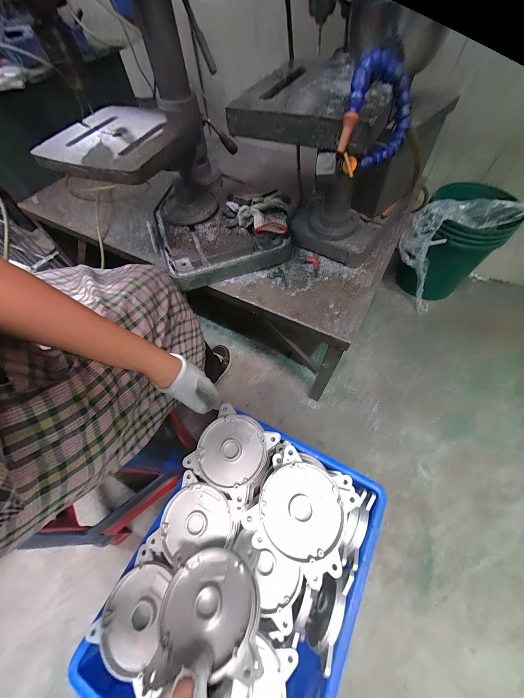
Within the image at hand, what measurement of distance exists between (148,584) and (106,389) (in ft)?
1.336

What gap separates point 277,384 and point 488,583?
2.683ft

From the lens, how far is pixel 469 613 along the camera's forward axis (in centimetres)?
65.5

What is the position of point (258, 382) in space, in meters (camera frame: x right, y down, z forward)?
(-0.014, 0.136, 0.998)

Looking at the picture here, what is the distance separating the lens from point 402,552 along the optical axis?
72.1 cm

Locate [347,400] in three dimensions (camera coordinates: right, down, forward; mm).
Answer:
(325, 196, 939)

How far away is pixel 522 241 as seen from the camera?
111.2 centimetres

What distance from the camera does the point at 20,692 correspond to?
65.0 centimetres

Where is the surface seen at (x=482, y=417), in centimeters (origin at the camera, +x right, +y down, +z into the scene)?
(80.0, 25.0, 89.4)

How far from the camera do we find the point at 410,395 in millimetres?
940

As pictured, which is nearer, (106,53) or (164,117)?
(164,117)

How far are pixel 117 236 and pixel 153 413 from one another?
0.596 m

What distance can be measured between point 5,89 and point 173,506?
4.234ft

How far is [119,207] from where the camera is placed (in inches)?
33.19

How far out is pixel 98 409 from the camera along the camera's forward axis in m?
0.336

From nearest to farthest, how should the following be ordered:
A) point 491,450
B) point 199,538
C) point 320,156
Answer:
point 320,156 → point 199,538 → point 491,450

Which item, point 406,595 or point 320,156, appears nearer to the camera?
point 320,156

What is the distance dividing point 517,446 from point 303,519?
89.1cm

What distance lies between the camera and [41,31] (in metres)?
0.398

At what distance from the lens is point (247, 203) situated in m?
0.656

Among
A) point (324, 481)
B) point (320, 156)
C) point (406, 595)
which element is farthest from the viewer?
point (406, 595)

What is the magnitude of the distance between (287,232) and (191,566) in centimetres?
74.5

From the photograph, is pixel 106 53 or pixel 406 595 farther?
pixel 106 53
